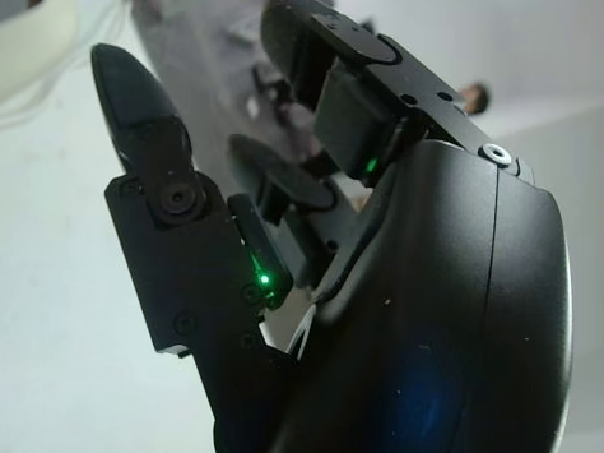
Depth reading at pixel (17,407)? 9.4 inches
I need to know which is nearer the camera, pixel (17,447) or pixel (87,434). Pixel (17,447)
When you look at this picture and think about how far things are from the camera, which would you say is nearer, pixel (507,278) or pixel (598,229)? Pixel (507,278)
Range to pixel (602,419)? 107.3 inches
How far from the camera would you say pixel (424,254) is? 2.4 inches
